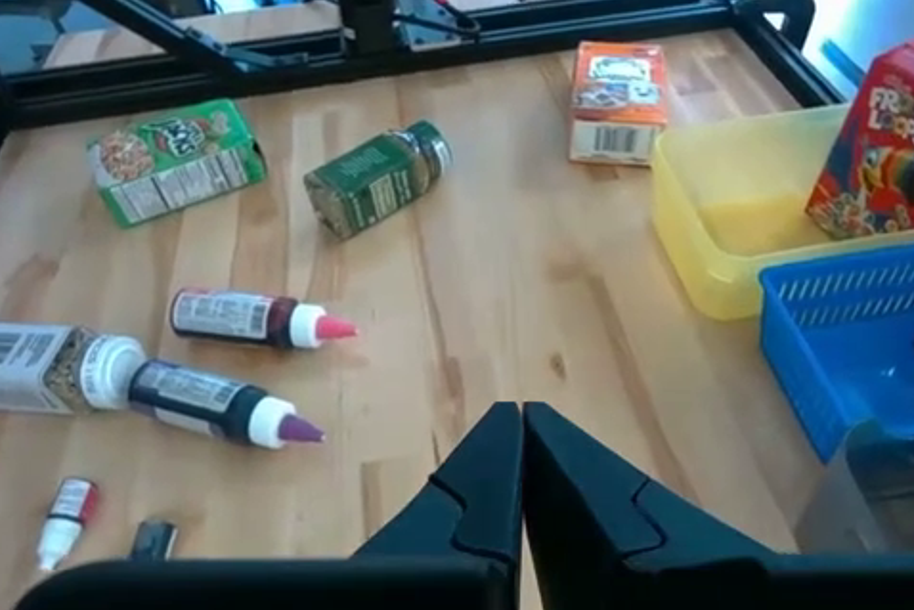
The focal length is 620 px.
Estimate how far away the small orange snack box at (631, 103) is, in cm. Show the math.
Physical size ≈ 7.3 cm
Edge pixels: (573, 101), (667, 105)
Apparent size = √((667 - 573)² + (105 - 101)²) = 94 px
Distance from the camera = focal length · physical size / apparent size = 620 · 7.3 / 94 = 48.1 cm
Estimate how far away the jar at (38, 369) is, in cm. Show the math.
Physical size ≈ 5.4 cm
Edge pixels: (36, 412), (42, 324)
Apparent size = √((42 - 36)² + (412 - 324)²) = 88 px
Distance from the camera = focal length · physical size / apparent size = 620 · 5.4 / 88 = 38.0 cm
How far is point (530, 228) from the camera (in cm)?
46.8
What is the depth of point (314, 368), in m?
0.401
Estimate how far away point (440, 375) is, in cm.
39.1
